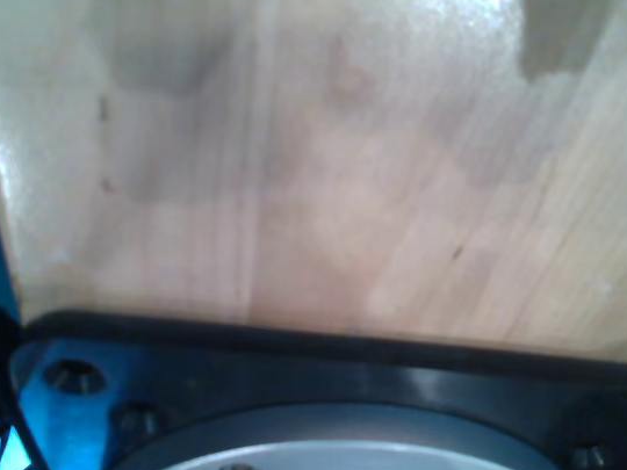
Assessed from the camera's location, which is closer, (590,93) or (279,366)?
(590,93)

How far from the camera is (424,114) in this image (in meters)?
0.106

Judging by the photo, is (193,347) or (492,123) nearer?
(492,123)

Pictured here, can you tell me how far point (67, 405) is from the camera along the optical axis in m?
0.146

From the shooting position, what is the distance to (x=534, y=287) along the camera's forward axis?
13.1cm

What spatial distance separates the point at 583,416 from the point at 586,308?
1.14 inches

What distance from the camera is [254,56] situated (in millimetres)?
99

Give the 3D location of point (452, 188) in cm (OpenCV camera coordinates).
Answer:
(2.2, -0.8, 11.5)

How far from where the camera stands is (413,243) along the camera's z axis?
12.3 cm

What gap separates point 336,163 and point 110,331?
0.056 metres

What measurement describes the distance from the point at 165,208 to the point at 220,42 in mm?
32

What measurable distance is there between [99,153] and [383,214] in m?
0.047

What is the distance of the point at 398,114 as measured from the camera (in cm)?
10.6

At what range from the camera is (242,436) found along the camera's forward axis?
13.6 cm

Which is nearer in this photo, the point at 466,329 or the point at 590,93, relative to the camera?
the point at 590,93

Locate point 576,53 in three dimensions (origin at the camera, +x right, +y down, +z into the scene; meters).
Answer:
(0.036, -0.025, 0.099)

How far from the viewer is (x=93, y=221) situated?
0.394 ft

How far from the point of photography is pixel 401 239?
12.3cm

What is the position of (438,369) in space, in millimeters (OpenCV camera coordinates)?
(24, 26, 139)

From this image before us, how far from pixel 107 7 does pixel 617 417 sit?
0.126m

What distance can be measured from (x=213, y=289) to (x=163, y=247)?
0.013 m
